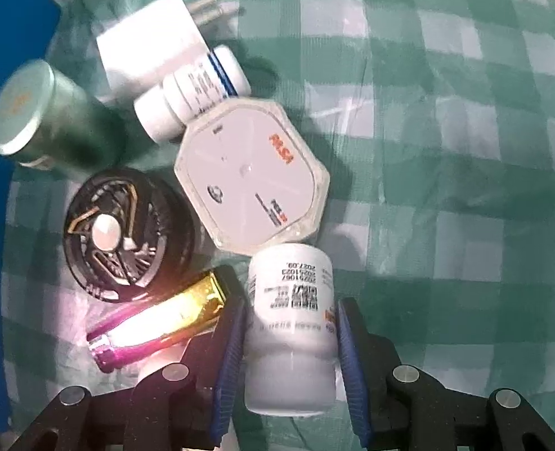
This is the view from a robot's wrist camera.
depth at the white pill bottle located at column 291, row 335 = 10.2 centimetres.
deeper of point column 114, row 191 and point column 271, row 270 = Point column 114, row 191.
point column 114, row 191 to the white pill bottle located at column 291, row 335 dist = 9.3 centimetres.
